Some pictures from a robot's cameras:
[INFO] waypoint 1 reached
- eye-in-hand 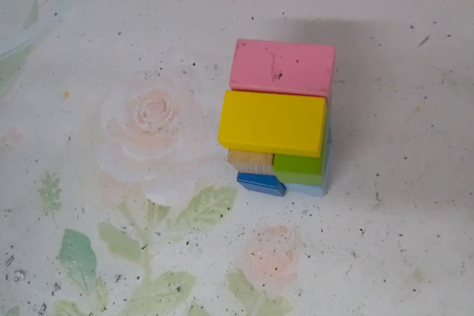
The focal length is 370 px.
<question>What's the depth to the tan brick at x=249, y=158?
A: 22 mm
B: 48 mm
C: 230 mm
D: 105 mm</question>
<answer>C</answer>
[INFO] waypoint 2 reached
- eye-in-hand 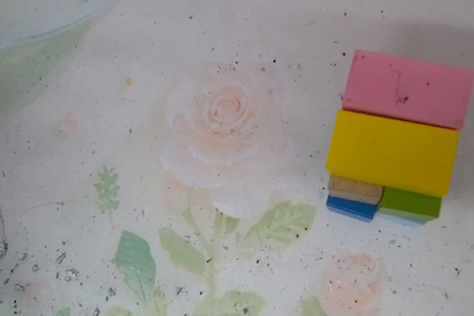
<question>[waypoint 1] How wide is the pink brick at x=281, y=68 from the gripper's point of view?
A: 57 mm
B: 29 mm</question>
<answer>B</answer>
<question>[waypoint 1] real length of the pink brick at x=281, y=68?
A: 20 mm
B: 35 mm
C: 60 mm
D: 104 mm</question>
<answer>C</answer>
